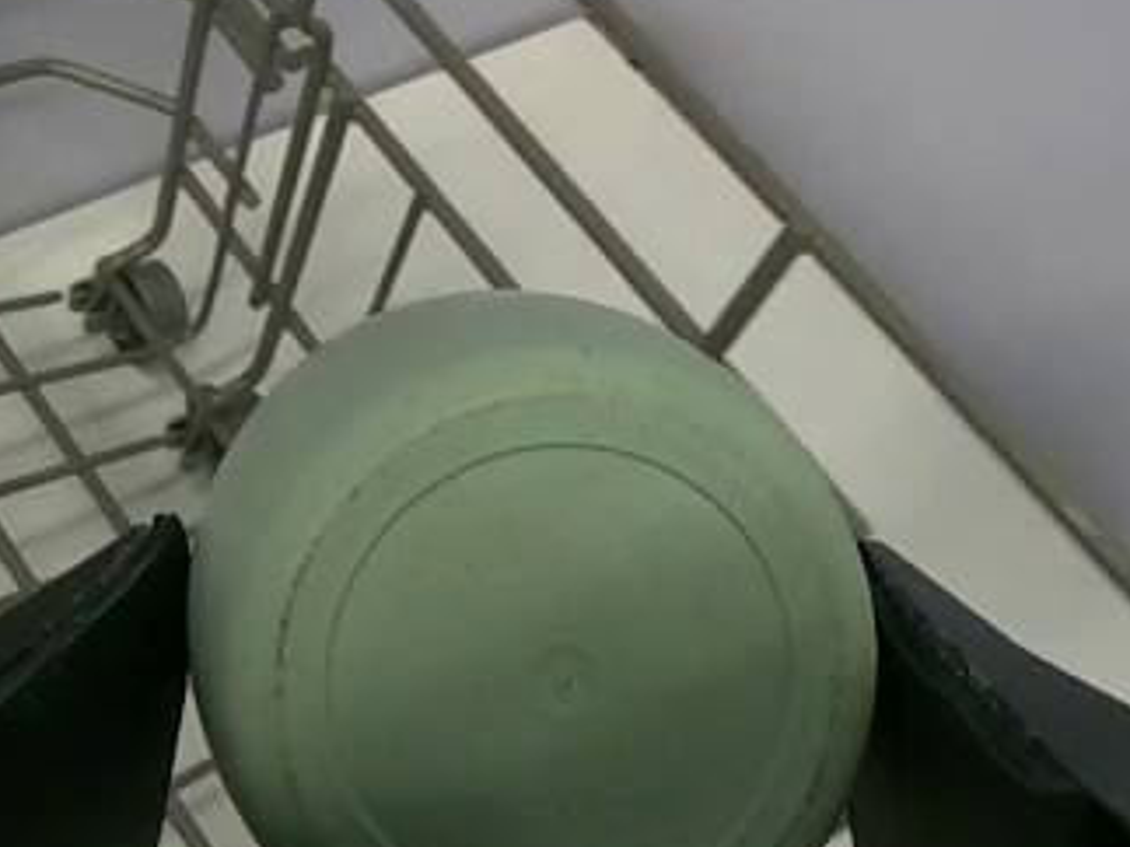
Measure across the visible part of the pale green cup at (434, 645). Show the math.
Real size ~ 5.6 cm
Endpoints: (190, 645), (876, 645)
Size in pixels = 876 - 190 = 686 px
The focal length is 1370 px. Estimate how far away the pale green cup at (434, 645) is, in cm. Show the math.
Depth = focal length * real size / size in pixels = 1370 * 5.6 / 686 = 11.2 cm
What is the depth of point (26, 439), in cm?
39.9
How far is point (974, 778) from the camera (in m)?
0.099
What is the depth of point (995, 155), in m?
0.549
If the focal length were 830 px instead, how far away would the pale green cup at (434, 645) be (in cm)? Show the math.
Depth = focal length * real size / size in pixels = 830 * 5.6 / 686 = 6.8 cm
